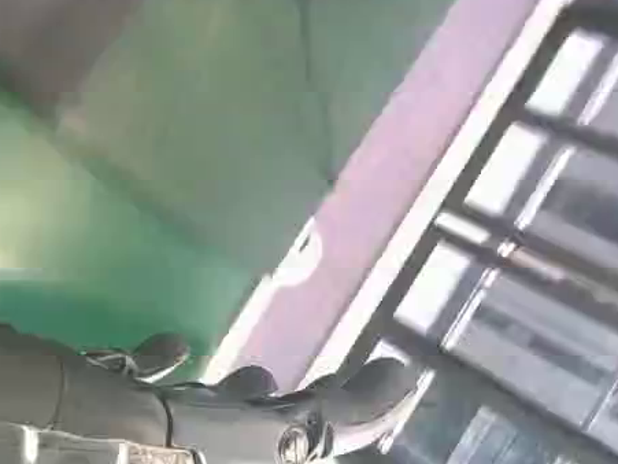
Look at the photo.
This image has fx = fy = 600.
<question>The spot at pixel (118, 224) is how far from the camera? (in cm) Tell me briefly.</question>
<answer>The spot at pixel (118, 224) sits 44.2 cm from the camera.</answer>
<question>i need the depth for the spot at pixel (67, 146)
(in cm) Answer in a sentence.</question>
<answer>The spot at pixel (67, 146) lies at roughly 36.3 cm from the camera.</answer>
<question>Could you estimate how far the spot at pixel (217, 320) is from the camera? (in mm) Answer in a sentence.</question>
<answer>The z-distance from the camera to the spot at pixel (217, 320) is 649 mm.</answer>
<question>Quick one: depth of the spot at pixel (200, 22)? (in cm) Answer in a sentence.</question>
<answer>The spot at pixel (200, 22) is at a depth of 39.9 cm.</answer>
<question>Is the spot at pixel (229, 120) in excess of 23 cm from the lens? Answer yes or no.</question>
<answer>yes</answer>
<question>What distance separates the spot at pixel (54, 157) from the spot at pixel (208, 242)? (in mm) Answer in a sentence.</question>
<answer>The estimated distance from the spot at pixel (208, 242) to the spot at pixel (54, 157) is 215 mm.</answer>
